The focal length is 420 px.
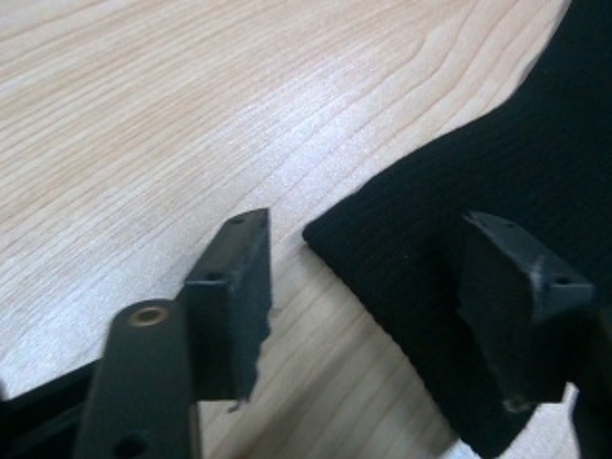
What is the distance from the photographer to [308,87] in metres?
0.141

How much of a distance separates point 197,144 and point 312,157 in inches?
1.38

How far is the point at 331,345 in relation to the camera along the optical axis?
0.354ft

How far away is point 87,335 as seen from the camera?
10.5 centimetres

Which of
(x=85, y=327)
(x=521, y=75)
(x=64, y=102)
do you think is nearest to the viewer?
(x=85, y=327)

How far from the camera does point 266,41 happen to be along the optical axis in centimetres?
14.7

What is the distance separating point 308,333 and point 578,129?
4.48 inches

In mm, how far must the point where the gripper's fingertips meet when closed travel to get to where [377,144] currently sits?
41

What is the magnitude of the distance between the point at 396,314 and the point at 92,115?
4.25 inches

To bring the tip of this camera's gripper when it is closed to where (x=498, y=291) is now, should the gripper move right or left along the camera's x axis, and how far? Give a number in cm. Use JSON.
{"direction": "right", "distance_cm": 2.1}

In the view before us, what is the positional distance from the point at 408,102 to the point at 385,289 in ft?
0.224

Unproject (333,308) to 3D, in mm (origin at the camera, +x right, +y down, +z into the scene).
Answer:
(8, 21, 112)

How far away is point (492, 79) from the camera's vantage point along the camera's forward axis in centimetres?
14.9

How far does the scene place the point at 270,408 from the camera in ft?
0.332

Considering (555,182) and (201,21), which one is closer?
(555,182)

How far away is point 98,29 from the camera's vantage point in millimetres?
143

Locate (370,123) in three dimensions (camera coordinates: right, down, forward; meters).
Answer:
(0.021, -0.035, 0.137)

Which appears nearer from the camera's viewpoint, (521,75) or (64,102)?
(64,102)

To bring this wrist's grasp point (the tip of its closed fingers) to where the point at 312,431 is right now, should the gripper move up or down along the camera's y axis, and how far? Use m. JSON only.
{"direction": "down", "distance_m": 0.041}

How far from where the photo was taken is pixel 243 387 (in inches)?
2.93

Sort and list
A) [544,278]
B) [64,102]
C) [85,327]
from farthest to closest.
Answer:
[64,102]
[85,327]
[544,278]

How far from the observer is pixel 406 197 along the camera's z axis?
12.2cm

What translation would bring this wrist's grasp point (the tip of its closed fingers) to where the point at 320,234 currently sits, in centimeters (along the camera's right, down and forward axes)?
(-1.2, -0.6, 0.5)

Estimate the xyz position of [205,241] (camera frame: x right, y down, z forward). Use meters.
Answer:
(-0.028, 0.003, 0.116)

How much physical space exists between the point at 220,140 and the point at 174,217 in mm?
28

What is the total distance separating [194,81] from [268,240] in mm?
73

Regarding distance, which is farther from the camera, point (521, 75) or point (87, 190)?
point (521, 75)
